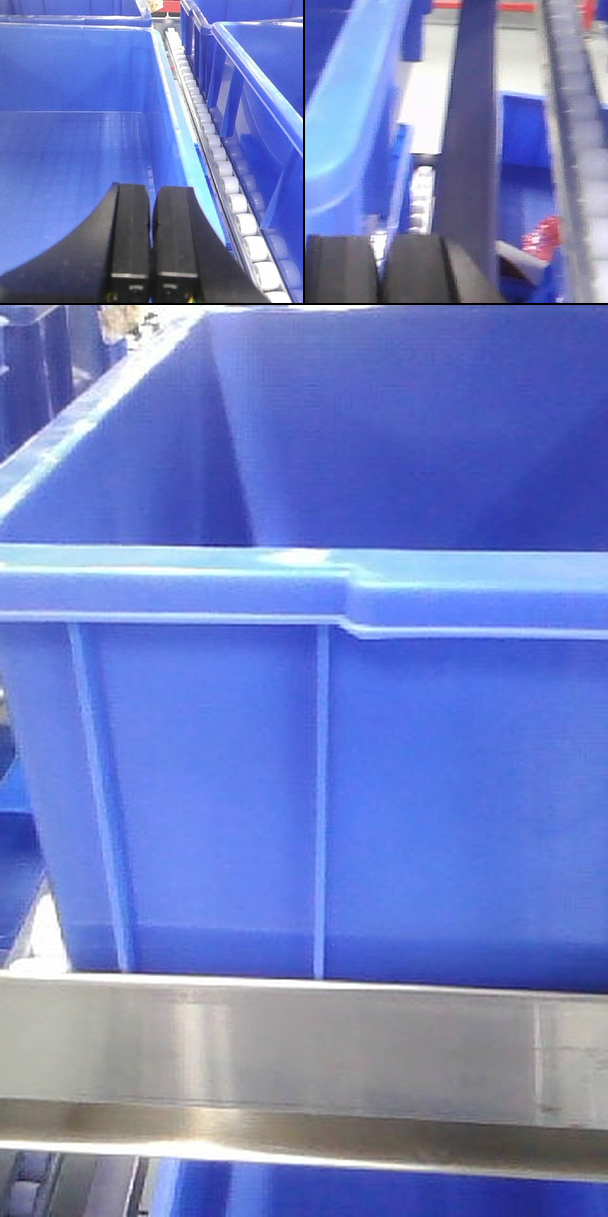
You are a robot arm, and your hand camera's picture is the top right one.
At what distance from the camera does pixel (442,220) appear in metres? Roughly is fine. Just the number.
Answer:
0.33
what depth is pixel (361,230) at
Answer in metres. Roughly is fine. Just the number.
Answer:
0.22
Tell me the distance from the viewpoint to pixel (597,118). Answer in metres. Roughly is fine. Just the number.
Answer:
0.48
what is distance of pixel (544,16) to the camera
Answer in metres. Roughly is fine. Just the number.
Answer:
0.62
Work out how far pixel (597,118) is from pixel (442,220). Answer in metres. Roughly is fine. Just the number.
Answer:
0.20
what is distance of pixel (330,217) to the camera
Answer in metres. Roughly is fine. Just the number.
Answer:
0.18
